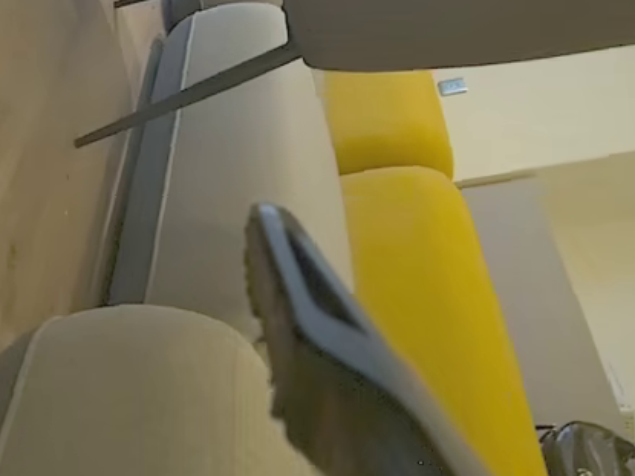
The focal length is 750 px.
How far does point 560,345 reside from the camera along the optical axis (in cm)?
259.6

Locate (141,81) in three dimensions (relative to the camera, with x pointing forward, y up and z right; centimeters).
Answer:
(164.3, 35.4, -39.1)

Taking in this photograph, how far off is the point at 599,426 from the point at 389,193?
847 millimetres

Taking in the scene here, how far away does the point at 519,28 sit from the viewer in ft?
3.499

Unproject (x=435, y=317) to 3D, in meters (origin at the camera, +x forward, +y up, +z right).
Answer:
(1.962, -0.182, 0.266)

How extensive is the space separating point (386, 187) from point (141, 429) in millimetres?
1650

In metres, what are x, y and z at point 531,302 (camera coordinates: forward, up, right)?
(2.695, -0.191, 0.659)

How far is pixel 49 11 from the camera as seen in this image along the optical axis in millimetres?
1191

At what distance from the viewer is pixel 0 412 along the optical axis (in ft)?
2.296

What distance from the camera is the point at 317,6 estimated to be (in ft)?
3.558

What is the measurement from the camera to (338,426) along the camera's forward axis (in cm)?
8.5

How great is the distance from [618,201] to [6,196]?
108.23 inches

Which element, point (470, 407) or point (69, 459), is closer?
point (69, 459)

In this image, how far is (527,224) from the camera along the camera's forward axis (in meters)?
2.902

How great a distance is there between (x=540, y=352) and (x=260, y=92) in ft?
4.717

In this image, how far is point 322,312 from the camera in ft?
0.301

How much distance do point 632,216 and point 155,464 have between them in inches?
117.93

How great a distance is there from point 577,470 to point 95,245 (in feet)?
5.120

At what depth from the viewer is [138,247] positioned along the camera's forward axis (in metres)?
1.242
